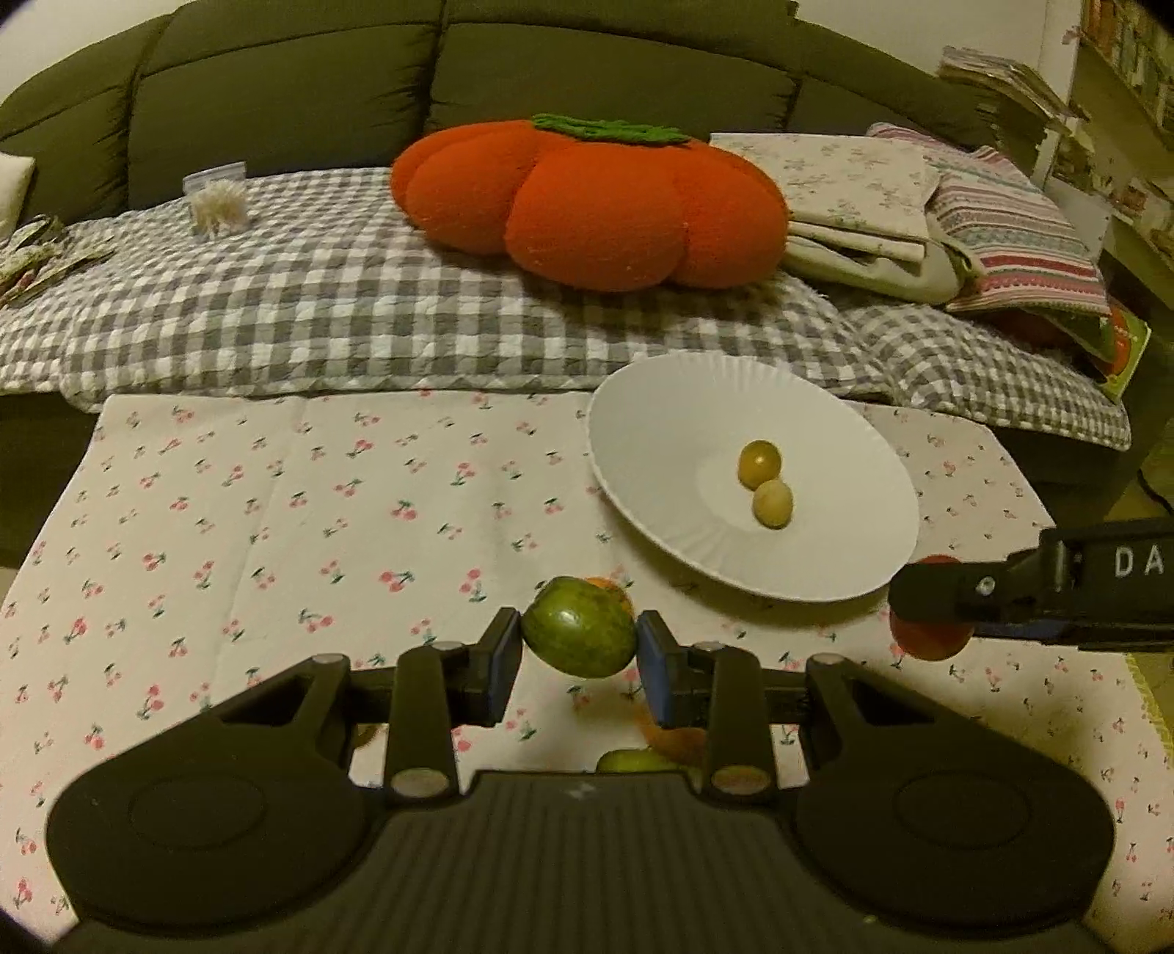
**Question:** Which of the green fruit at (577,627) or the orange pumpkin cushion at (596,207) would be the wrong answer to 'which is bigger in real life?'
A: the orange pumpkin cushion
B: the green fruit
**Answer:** B: the green fruit

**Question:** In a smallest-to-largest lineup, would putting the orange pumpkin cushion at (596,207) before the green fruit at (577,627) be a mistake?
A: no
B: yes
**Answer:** B: yes

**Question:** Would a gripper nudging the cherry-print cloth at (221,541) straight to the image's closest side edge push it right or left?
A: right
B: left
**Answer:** B: left

